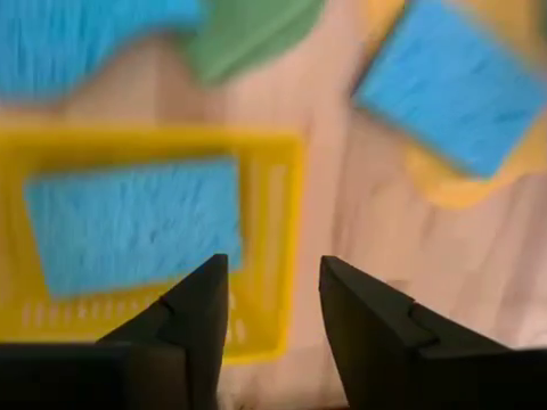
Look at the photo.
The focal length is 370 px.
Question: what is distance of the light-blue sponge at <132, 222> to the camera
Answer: 17.0 cm

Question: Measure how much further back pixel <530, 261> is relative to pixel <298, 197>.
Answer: 13.4 cm

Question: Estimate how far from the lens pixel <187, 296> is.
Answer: 7.6 cm

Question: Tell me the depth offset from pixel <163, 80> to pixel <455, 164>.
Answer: 4.6 cm

